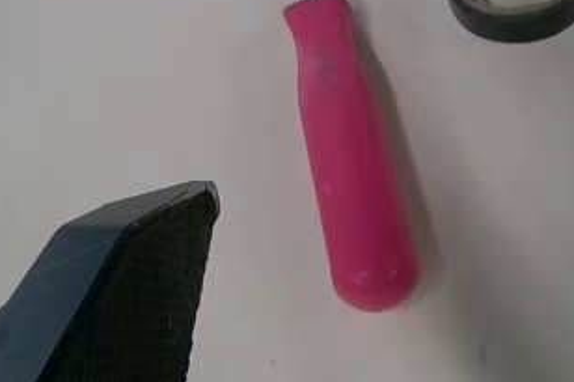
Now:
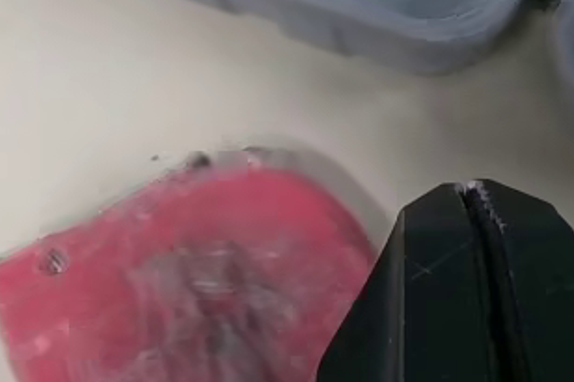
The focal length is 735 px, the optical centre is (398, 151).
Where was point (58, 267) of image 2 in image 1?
out of view
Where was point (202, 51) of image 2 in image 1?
out of view
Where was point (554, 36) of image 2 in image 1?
out of view
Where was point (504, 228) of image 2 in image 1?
on the gripper
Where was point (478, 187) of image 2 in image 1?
on the gripper
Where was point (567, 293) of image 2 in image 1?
on the gripper
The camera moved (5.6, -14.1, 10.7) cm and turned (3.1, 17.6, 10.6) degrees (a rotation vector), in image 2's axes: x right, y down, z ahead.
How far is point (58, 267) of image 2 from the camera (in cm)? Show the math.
In image 1: out of view, so can't triangulate
Depth by eye ~ 11.9 cm
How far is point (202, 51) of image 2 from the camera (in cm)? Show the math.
In image 1: out of view, so can't triangulate
Depth by eye ~ 15.0 cm
